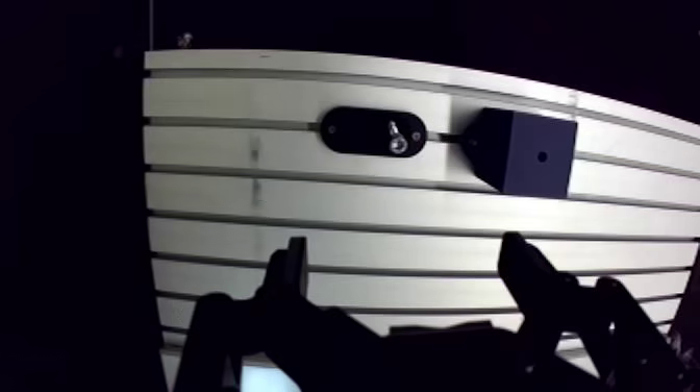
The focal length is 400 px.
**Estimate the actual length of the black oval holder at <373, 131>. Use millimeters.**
I'd put the black oval holder at <373, 131> at 106 mm.

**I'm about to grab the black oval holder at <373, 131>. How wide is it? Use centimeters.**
Best guess: 4.4 cm.

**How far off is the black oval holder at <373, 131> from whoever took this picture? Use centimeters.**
38.0 cm or so.

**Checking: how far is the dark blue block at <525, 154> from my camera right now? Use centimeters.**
Looks like 32.9 cm.

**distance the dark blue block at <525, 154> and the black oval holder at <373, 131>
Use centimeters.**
About 14.6 cm.

